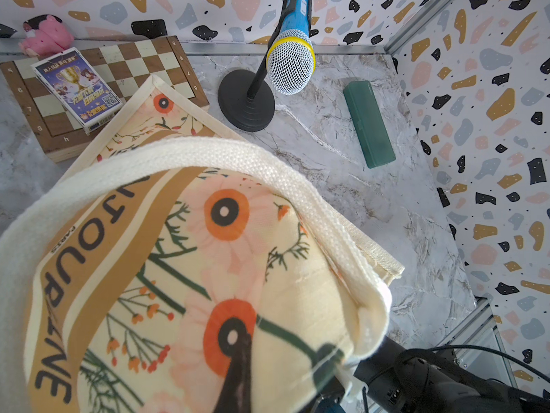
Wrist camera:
(1) Please tell me the depth of point column 362, row 192 as seen from the camera.
Solution: 0.556 m
(2) How much farther into the scene does point column 524, row 309 lie than point column 31, row 58?
Solution: 0.362 m
(3) What's the range from the camera to point column 70, row 33?
Solution: 0.348 m
(4) Between point column 307, row 96 and point column 362, row 192, what's the distance?
Solution: 0.240 m
(5) what is distance of point column 219, row 112 to the camera
Solution: 0.426 m
(6) how far away is point column 443, row 129 from the camera in this shot
Solution: 0.688 m
(7) How much distance separates the camera from point column 307, row 96?
Solution: 0.534 m
